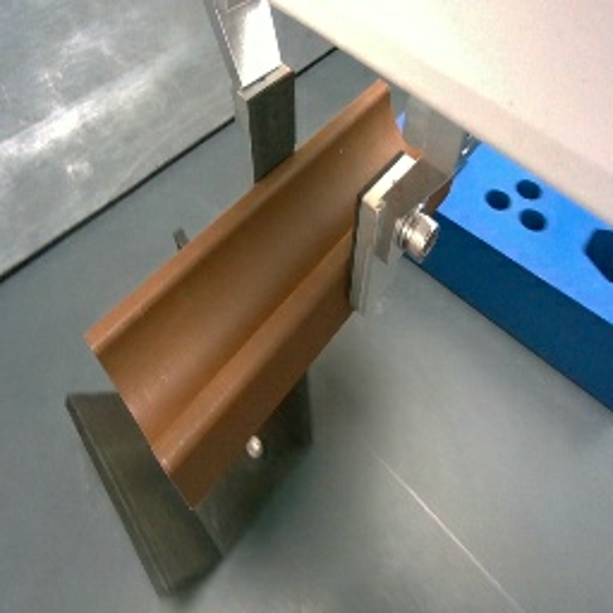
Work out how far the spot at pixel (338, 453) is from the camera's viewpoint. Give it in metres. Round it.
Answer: 0.25 metres from the camera.
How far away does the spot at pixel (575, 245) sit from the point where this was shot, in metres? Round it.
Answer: 0.25 metres, roughly.
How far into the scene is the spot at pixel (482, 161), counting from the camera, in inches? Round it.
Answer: Roughly 12 inches from the viewpoint.
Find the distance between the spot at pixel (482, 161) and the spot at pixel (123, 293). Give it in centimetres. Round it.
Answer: roughly 32 centimetres
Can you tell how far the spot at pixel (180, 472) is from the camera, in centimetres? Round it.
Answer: That's 10 centimetres.
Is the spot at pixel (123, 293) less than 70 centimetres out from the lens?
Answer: yes
